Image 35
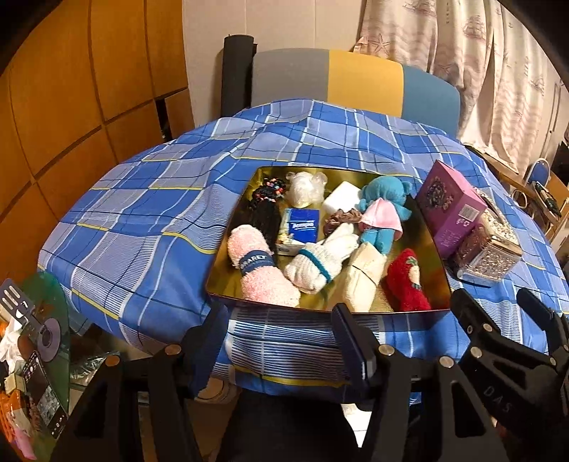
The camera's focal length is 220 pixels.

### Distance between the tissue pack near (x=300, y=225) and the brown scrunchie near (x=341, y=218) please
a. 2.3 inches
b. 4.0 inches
a. 2.3 inches

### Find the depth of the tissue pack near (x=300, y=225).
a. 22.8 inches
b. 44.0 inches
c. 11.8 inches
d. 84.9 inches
c. 11.8 inches

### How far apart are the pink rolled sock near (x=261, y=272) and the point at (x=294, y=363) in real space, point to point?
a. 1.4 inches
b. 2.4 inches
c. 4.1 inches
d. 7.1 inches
c. 4.1 inches

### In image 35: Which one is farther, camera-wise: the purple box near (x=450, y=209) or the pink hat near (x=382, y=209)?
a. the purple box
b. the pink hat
b. the pink hat

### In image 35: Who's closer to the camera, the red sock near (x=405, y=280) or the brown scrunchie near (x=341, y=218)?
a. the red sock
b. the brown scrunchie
a. the red sock

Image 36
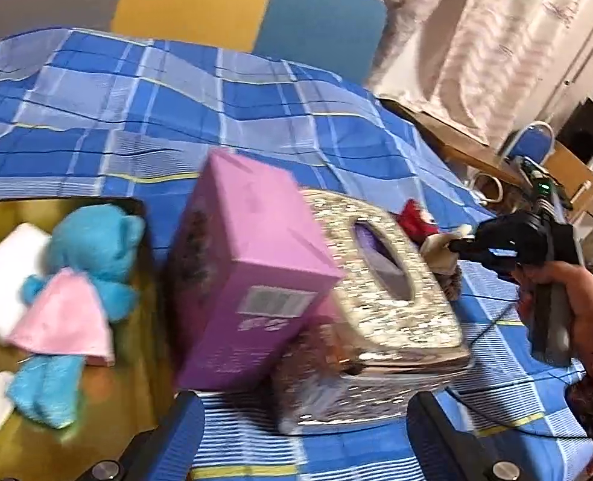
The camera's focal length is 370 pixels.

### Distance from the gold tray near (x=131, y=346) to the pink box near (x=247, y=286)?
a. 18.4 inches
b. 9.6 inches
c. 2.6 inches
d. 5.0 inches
d. 5.0 inches

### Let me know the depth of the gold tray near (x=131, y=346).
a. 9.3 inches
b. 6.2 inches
a. 9.3 inches

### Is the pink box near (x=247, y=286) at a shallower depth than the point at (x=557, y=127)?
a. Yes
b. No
a. Yes

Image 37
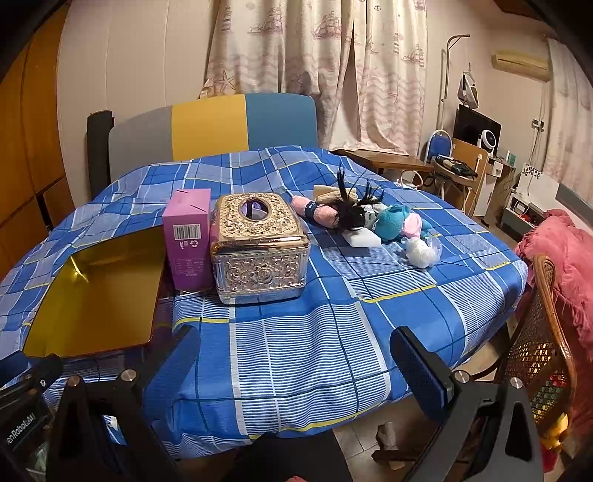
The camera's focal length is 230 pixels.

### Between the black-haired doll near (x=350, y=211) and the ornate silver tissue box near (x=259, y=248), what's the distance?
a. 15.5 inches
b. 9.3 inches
b. 9.3 inches

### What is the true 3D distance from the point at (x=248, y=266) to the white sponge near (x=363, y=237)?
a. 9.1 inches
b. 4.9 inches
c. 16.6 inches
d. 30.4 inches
a. 9.1 inches

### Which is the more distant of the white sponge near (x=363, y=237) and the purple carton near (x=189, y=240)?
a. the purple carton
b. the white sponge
b. the white sponge

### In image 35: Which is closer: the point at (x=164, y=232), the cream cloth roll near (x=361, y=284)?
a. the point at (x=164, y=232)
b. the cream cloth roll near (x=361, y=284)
b. the cream cloth roll near (x=361, y=284)

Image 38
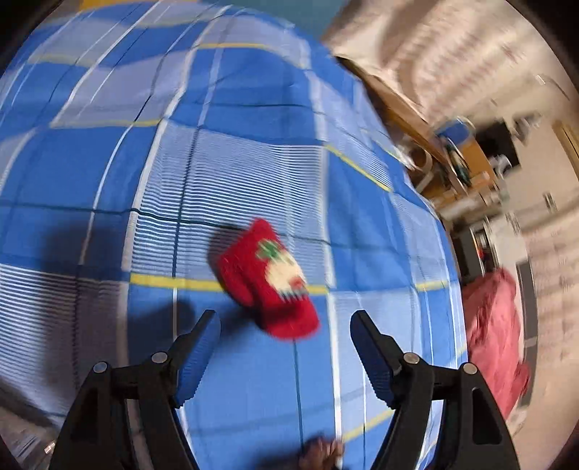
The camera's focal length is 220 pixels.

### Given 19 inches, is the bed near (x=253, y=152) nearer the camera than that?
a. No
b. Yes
b. Yes

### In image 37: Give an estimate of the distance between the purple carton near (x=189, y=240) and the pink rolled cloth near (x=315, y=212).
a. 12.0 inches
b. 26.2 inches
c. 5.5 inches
a. 12.0 inches

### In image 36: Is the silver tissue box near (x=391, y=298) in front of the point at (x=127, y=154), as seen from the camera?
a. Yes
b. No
a. Yes

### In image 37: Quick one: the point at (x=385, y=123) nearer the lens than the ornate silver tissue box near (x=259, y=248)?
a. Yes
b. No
b. No

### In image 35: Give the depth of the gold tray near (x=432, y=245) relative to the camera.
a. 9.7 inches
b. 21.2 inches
a. 9.7 inches

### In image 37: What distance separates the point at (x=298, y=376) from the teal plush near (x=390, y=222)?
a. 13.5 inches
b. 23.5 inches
a. 13.5 inches

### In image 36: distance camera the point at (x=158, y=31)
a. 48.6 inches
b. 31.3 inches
b. 31.3 inches

